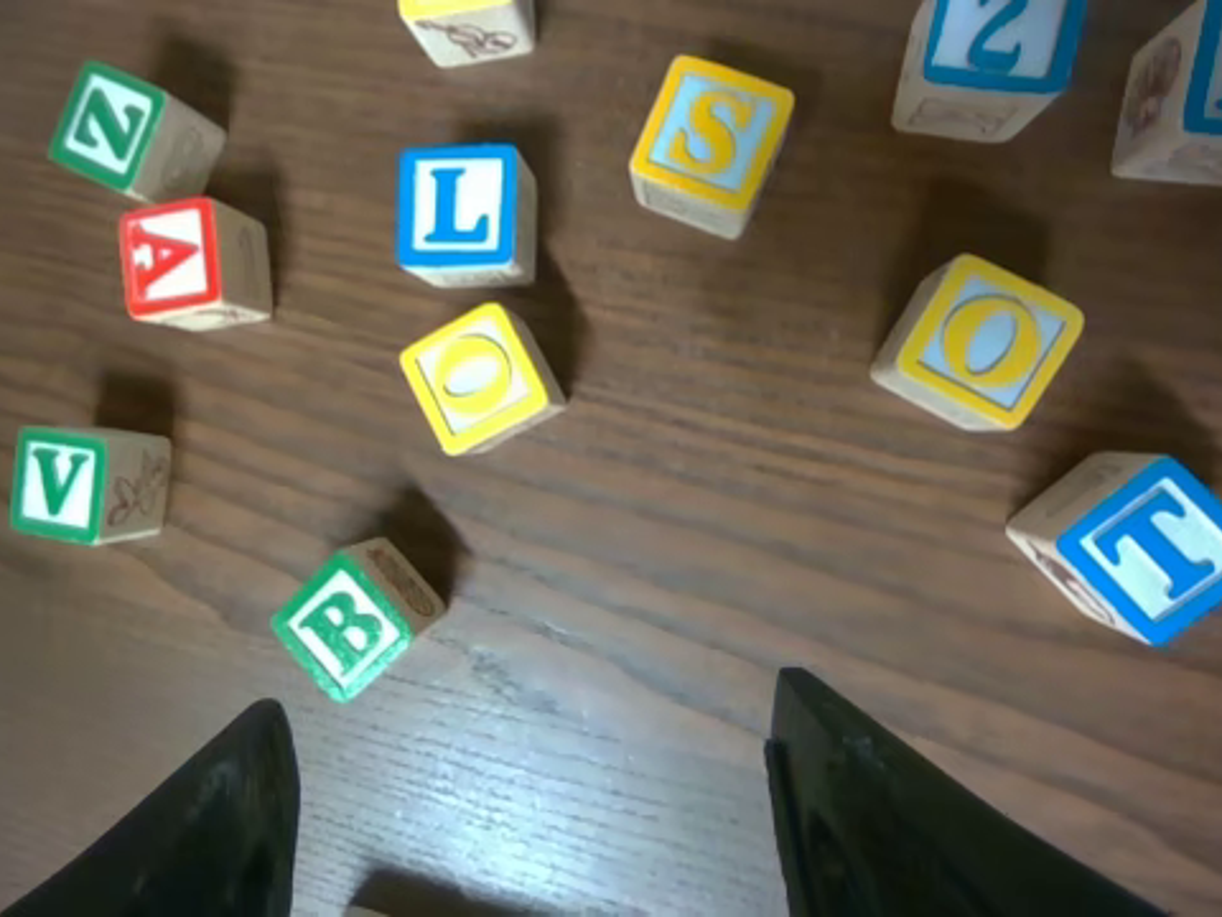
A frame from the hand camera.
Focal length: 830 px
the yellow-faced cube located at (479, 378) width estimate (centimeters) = 3
